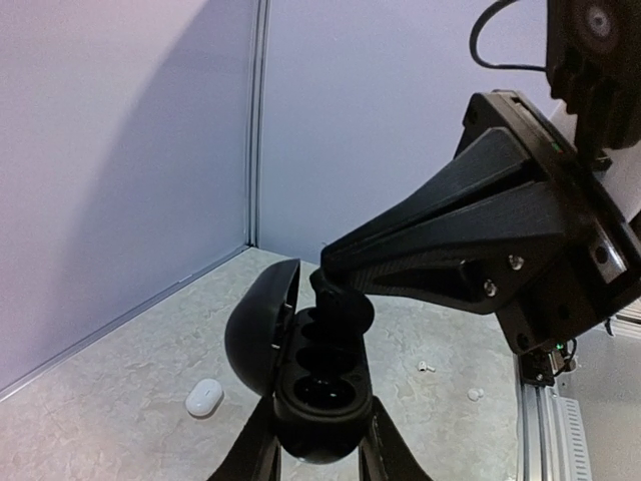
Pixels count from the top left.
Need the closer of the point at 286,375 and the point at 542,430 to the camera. The point at 286,375 is nearer the lens.
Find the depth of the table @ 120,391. The camera is 42.0 cm from the table @ 120,391.
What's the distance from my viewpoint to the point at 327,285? 10.7 cm or so.
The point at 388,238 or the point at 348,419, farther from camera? The point at 388,238.
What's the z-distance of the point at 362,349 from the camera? Somewhere near 9.6 cm.
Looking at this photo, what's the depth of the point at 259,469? Roughly 6.1 cm.
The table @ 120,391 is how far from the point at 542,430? ~64.5 cm
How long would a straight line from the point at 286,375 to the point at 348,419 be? Straight line: 1.9 cm.
